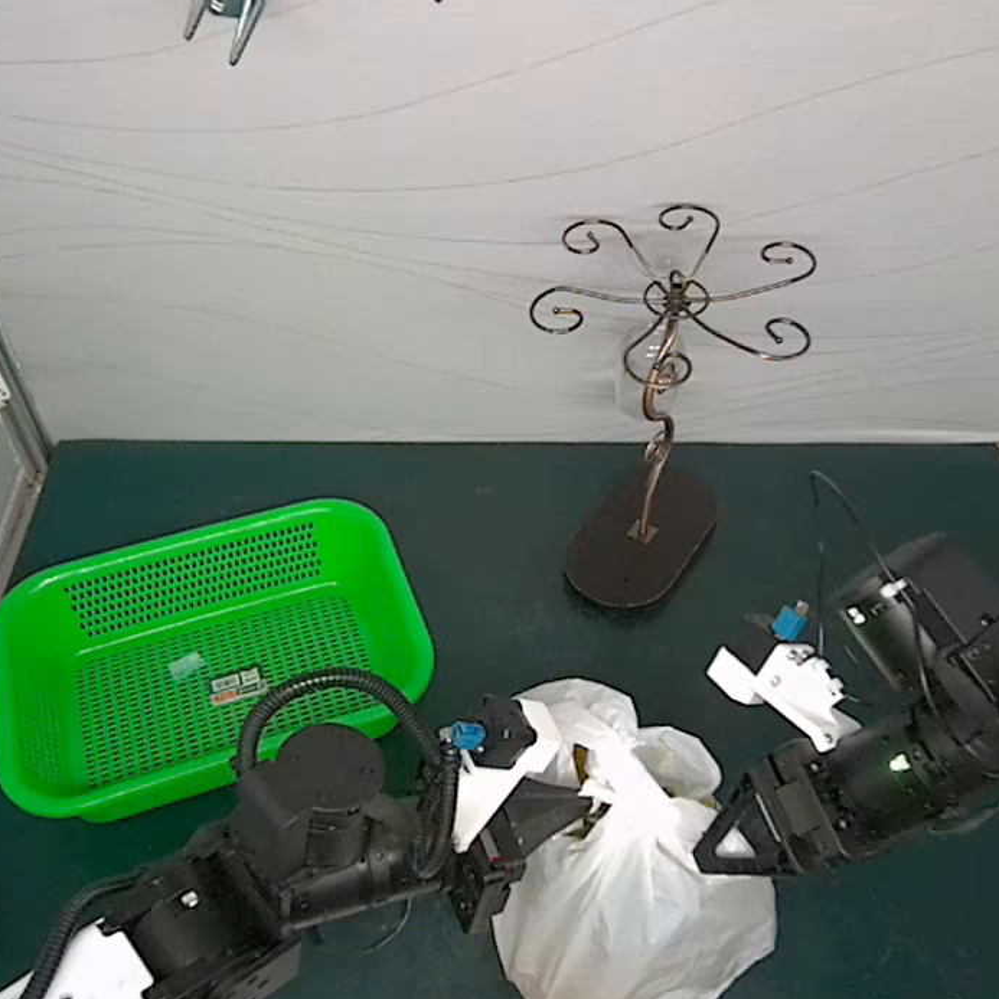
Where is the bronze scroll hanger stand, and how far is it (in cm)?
(645, 535), 113.1 cm
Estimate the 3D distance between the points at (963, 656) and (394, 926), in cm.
56.1
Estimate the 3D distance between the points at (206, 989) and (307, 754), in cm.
12.3
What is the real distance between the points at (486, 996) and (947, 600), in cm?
53.2
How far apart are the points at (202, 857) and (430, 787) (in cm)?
14.5
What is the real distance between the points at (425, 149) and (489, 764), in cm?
63.0
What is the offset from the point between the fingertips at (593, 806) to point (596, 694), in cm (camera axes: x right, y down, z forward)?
0.7, -6.5, 5.4
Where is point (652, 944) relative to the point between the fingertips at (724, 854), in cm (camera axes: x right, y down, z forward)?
-3.8, 7.0, 4.1
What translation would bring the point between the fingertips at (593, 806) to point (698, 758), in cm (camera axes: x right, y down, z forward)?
7.7, -2.0, 5.1
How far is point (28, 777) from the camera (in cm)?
87.7
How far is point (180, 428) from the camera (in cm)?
124.1
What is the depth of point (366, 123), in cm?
96.0
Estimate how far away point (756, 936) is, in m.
0.792
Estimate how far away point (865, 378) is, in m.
1.205
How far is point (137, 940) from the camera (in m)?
0.528
